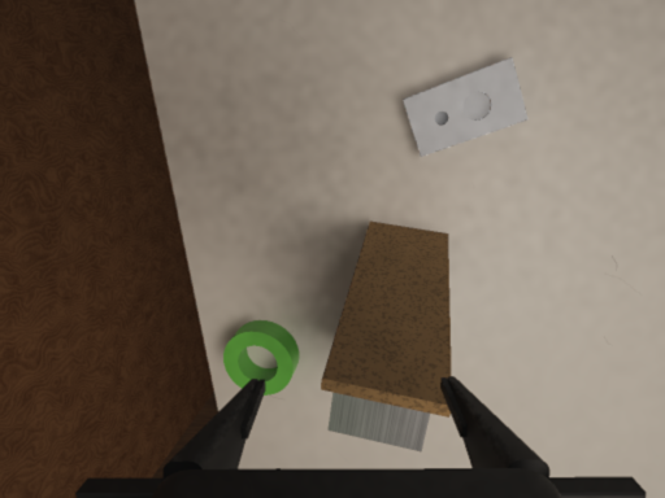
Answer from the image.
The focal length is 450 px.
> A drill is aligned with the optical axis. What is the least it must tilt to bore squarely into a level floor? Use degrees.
21°
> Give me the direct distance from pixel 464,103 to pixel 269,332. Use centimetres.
21 centimeters
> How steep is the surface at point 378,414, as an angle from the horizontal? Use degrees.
0°
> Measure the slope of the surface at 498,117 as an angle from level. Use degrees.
0°
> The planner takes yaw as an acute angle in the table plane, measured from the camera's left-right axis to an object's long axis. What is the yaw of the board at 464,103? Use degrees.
21°
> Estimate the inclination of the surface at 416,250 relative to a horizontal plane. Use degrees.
78°
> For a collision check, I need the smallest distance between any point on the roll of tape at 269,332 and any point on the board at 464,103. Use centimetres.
17 centimeters
